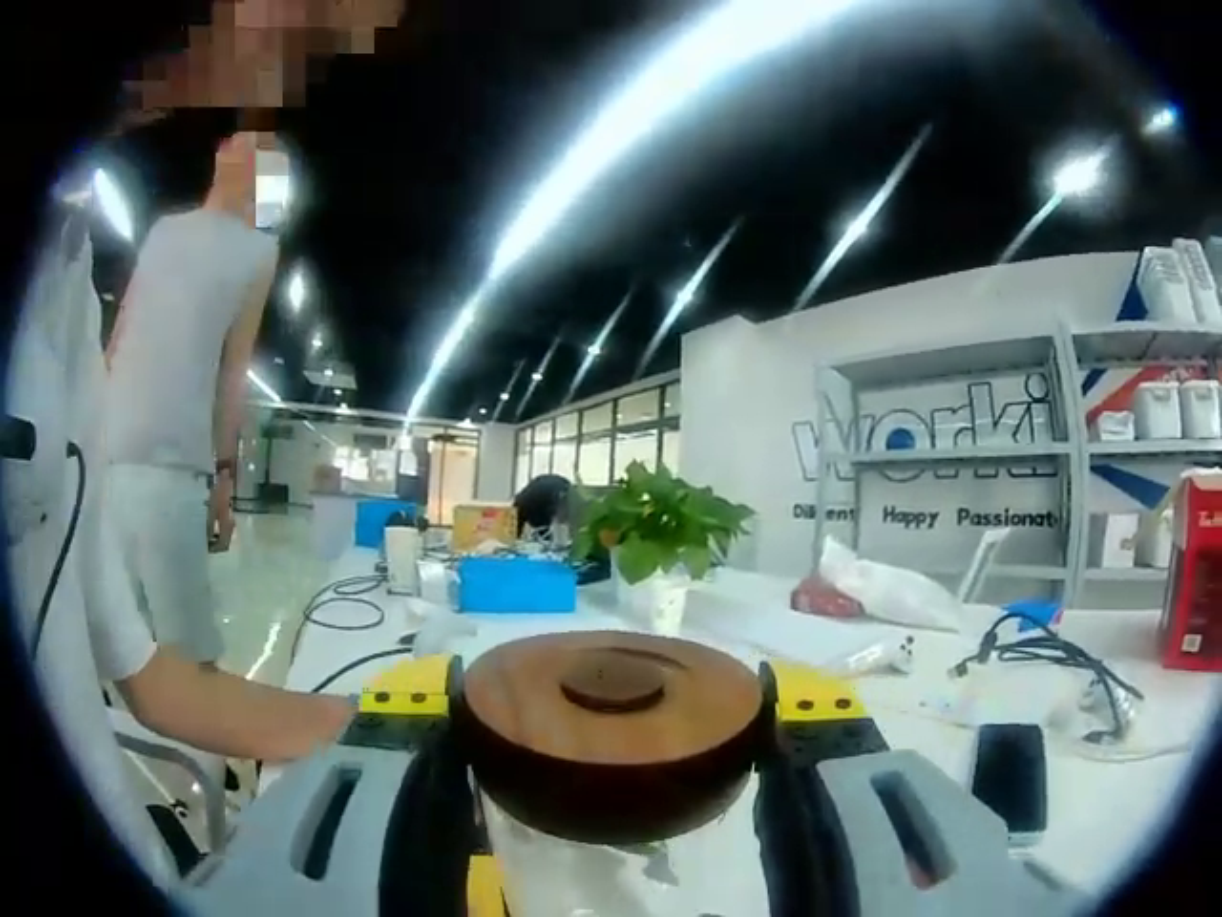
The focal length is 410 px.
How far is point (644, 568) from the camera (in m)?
0.738
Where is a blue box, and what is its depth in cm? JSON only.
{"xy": [493, 583], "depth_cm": 68.8}
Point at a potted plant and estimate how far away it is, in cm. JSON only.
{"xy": [663, 526], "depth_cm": 77.4}
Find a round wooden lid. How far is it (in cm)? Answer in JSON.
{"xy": [613, 698], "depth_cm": 7.9}
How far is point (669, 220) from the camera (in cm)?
247.7
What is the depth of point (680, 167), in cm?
192.9
